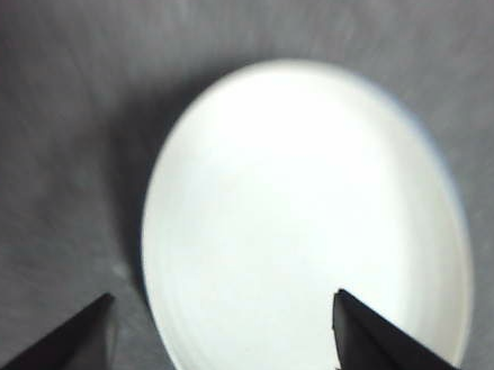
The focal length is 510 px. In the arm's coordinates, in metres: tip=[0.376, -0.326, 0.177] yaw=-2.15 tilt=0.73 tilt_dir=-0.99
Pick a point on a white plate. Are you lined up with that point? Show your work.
White plate: at (302, 252)
Going straight down, the gripper lands at: (129, 324)
Error right in the picture ≈ 0.096 m
Error up in the picture ≈ 0.041 m
Picture right, in the arm's axes = (cos(yaw), sin(yaw)) = (cos(-2.15), sin(-2.15)) = (-0.547, -0.837)
Picture up, in the arm's axes = (-sin(yaw), cos(yaw)) = (0.837, -0.547)
Move = error right · picture right + error up · picture up = 0.096 · (-0.547, -0.837) + 0.041 · (0.837, -0.547) = (-0.018, -0.103) m
Target = tip + move = (0.376, -0.326) + (-0.018, -0.103) = (0.358, -0.429) m
Length of the move = √((-0.018)² + (-0.103)²) = 0.105 m
Lined up (within 0.02 m)? 0.105 ≥ 0.02, so no
